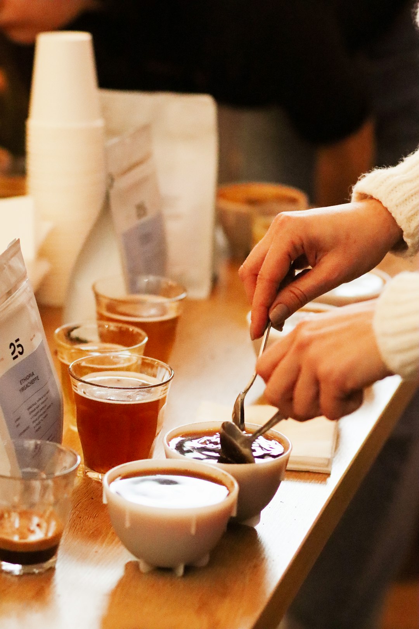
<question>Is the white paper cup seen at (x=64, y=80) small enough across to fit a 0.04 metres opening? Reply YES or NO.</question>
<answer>NO.</answer>
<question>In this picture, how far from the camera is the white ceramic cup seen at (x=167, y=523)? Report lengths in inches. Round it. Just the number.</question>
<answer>32</answer>
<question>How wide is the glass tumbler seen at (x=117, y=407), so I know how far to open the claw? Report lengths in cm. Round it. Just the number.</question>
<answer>7</answer>
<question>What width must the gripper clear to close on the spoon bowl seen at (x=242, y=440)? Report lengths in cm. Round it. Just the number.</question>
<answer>3</answer>
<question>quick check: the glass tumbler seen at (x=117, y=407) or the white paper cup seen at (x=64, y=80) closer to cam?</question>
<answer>glass tumbler</answer>
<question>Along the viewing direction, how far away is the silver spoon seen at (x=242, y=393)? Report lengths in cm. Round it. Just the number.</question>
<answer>95</answer>
